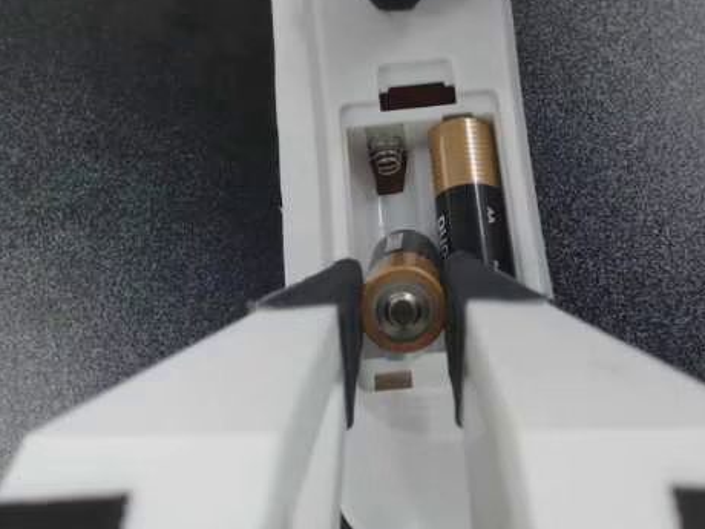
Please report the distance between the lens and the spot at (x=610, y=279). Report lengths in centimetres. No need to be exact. It's roughly 21 cm from the lens.
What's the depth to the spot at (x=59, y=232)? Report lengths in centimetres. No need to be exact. Depth: 22 cm.
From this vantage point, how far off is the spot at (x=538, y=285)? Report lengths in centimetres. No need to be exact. About 18 cm.
